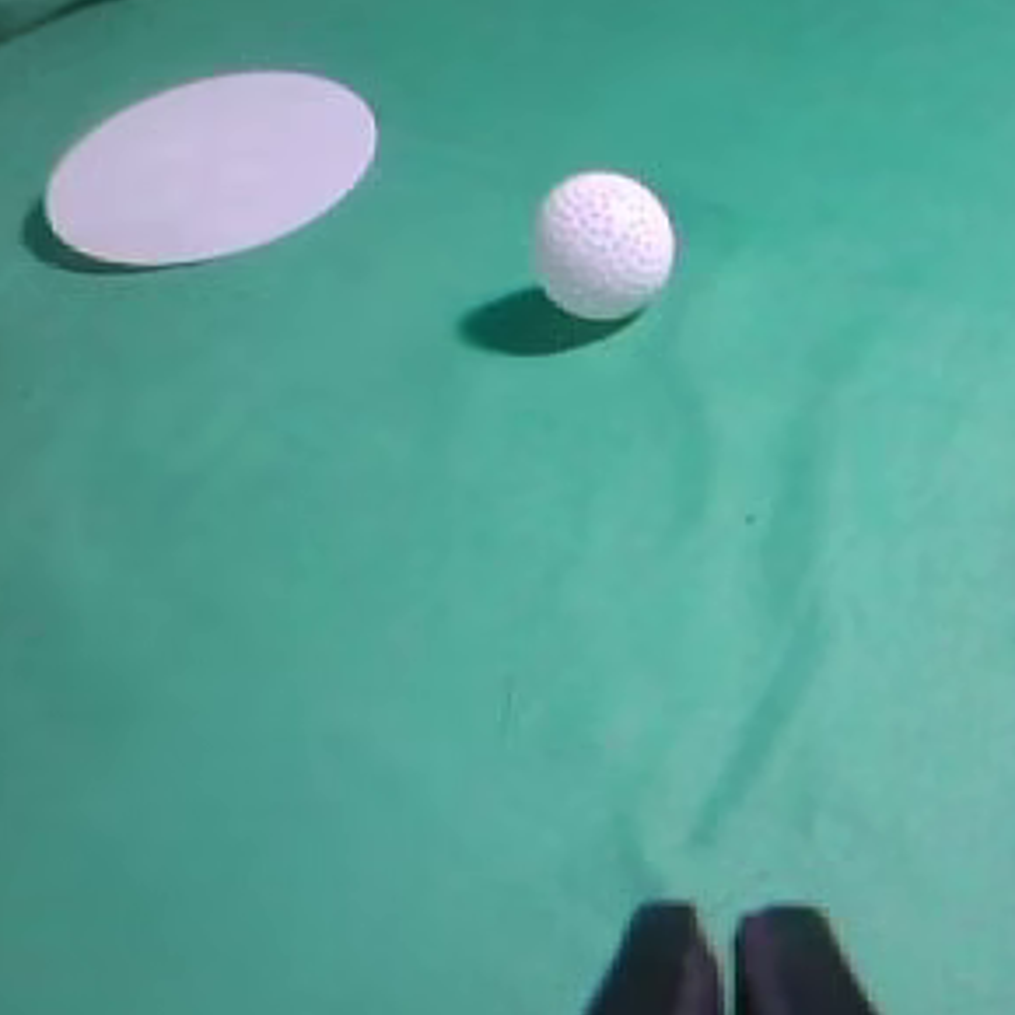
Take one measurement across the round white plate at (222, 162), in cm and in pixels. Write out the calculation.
Physical span ≈ 12.1 cm
Opposite edges: (45, 209), (375, 127)
Apparent span = √((375 − 45)² + (209 − 127)²) = 340 px
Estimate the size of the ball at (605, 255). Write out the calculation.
Physical span ≈ 4.1 cm
Opposite edges: (605, 173), (605, 320)
Apparent span = 320 − 173 = 147 px
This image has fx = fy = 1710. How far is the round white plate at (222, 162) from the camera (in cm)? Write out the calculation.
Distance from the camera = focal length × physical span / apparent span = 1710 × 12.1 / 340 = 60.9 cm
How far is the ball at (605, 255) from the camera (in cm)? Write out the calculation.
Distance from the camera = focal length × physical span / apparent span = 1710 × 4.1 / 147 = 47.7 cm
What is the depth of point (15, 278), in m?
0.605
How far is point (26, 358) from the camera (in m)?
0.554
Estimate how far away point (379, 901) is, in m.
0.337
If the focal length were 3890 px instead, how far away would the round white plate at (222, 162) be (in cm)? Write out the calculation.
Distance from the camera = focal length × physical span / apparent span = 3890 × 12.1 / 340 = 138.4 cm
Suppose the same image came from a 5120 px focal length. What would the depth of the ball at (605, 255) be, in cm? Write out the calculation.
Distance from the camera = focal length × physical span / apparent span = 5120 × 4.1 / 147 = 142.8 cm
